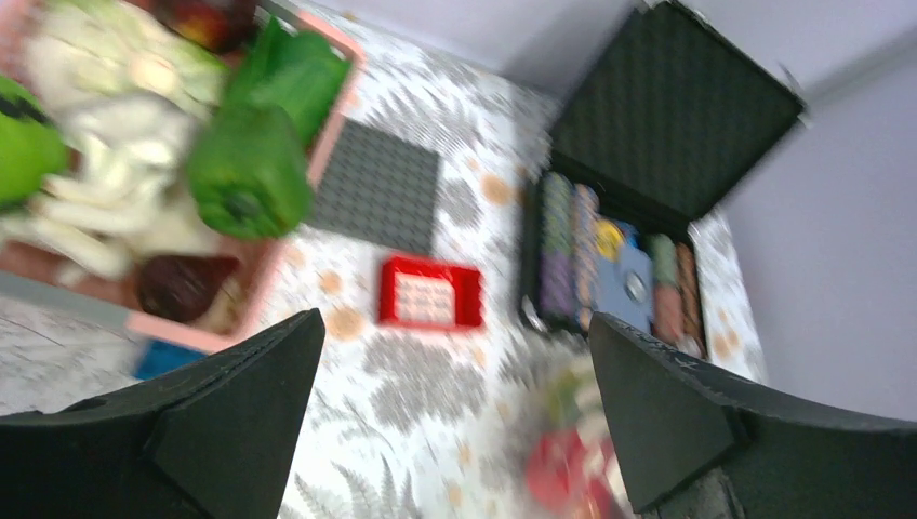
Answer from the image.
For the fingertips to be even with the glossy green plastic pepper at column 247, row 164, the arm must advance 13.9 cm.
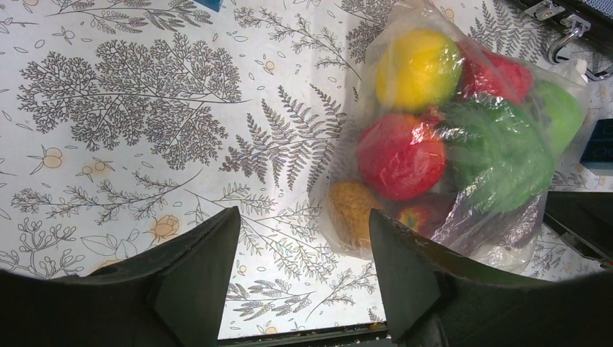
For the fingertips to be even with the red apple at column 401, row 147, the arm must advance 8.2 cm.
